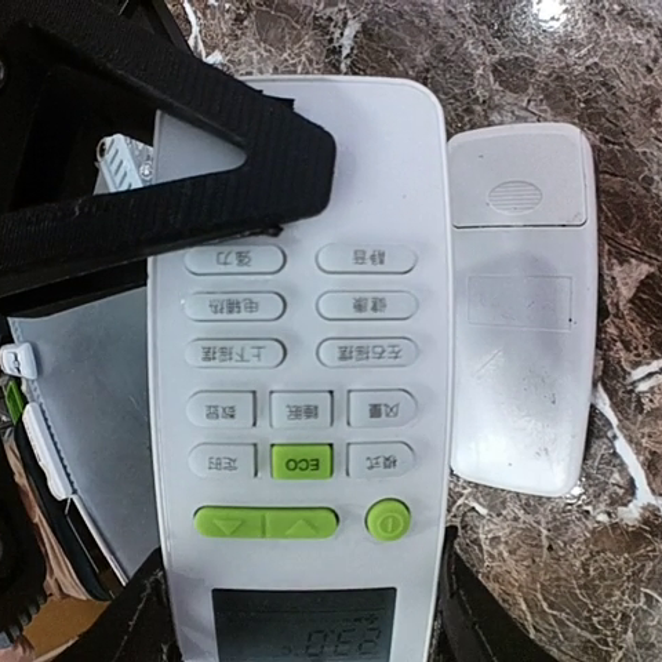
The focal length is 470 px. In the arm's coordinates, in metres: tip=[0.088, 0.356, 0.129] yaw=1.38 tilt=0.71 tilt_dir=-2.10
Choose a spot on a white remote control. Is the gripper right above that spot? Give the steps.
White remote control: pixel (302, 341)
Where the gripper would land: (301, 571)
Offset right in the image ≈ 0.003 m
Offset up in the image ≈ 0.053 m
Image right, in the arm's axes = (cos(yaw), sin(yaw)) = (cos(1.38), sin(1.38)) = (0.190, 0.982)
Image up, in the arm's axes = (-sin(yaw), cos(yaw)) = (-0.982, 0.190)
Move = offset right × image right + offset up × image up = 0.003 × (0.190, 0.982) + 0.053 × (-0.982, 0.190) = (-0.051, 0.013) m
Target = tip + move = (0.088, 0.356) + (-0.051, 0.013) = (0.037, 0.369) m
Length of the move = √((-0.051)² + 0.013²) = 0.053 m
Lined up (within 0.02 m)? 0.053 ≥ 0.02, so no
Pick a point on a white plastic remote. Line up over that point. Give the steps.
White plastic remote: pixel (523, 179)
Where the gripper would land: (301, 571)
Offset right in the image ≈ 0.015 m
Offset up in the image ≈ 0.090 m
Image right, in the arm's axes = (cos(yaw), sin(yaw)) = (cos(1.38), sin(1.38)) = (0.190, 0.982)
Image up, in the arm's axes = (-sin(yaw), cos(yaw)) = (-0.982, 0.190)
Move = offset right × image right + offset up × image up = 0.015 × (0.190, 0.982) + 0.090 × (-0.982, 0.190) = (-0.086, 0.032) m
Target = tip + move = (0.088, 0.356) + (-0.086, 0.032) = (0.002, 0.388) m
Length of the move = √((-0.086)² + 0.032²) = 0.092 m
Lined up before the move (within 0.02 m)? 0.092 ≥ 0.02, so no
